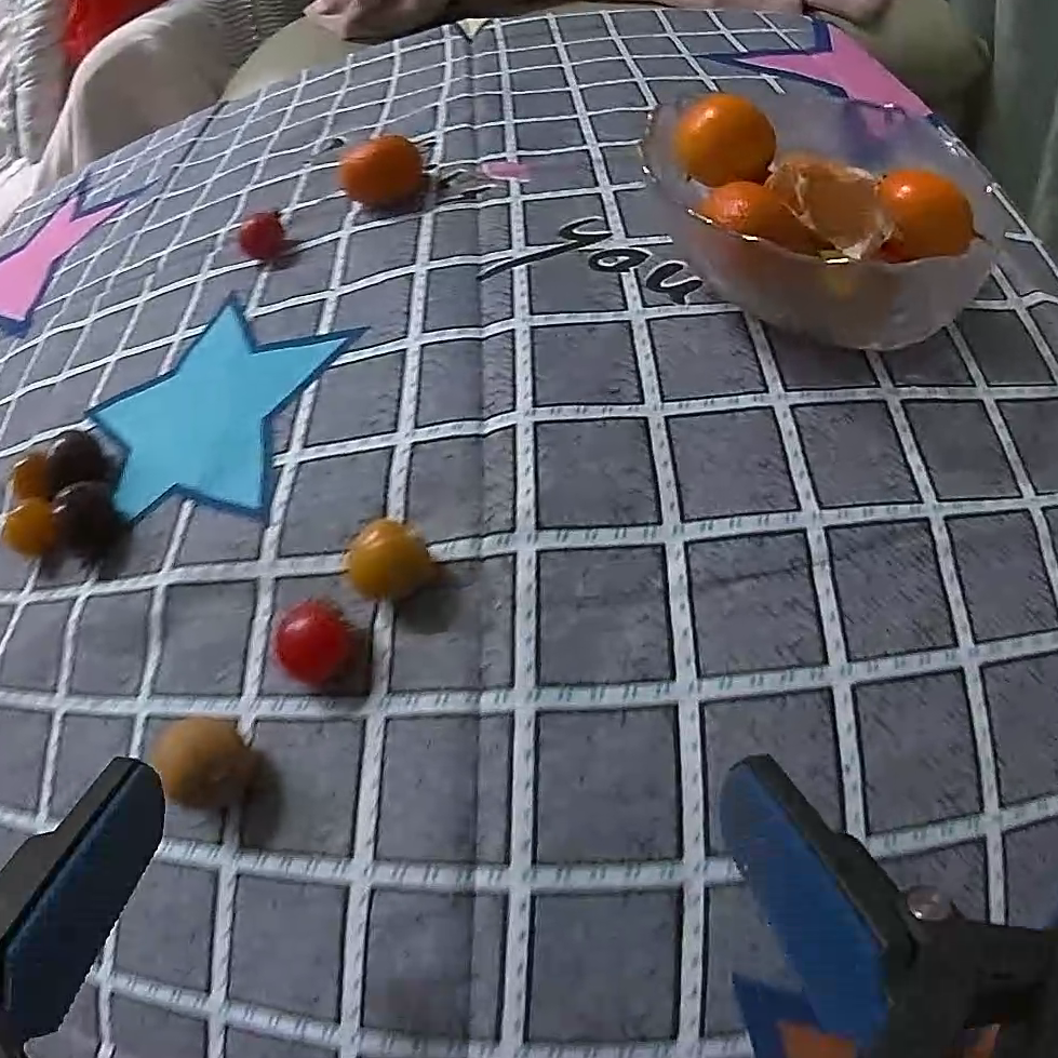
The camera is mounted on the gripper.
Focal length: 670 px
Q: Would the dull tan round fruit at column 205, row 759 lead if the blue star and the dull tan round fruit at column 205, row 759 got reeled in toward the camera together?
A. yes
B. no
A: A
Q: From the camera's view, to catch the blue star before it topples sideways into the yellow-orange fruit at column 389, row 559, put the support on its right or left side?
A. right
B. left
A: A
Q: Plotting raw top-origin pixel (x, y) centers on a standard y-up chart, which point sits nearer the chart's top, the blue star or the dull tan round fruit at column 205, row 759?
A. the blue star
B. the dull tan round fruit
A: B
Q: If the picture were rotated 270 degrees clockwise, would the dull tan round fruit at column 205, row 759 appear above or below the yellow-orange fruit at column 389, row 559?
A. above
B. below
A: B
